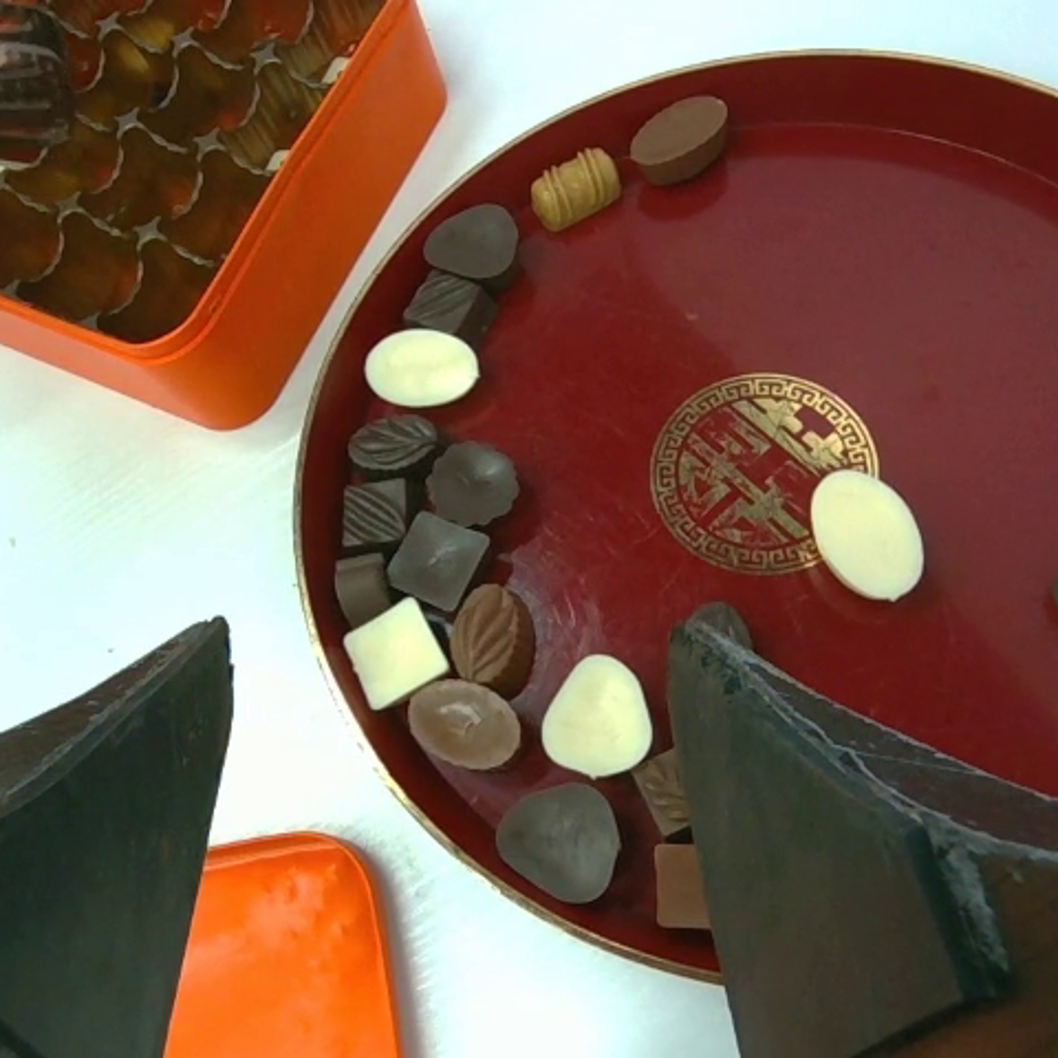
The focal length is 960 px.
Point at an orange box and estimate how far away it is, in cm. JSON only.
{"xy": [210, 373], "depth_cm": 33.7}
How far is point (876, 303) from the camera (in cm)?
31.6
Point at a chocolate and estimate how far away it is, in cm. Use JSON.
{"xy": [554, 838], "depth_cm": 26.5}
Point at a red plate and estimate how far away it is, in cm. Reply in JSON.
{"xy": [951, 296], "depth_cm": 31.0}
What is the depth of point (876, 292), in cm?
31.7
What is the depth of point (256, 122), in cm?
37.4
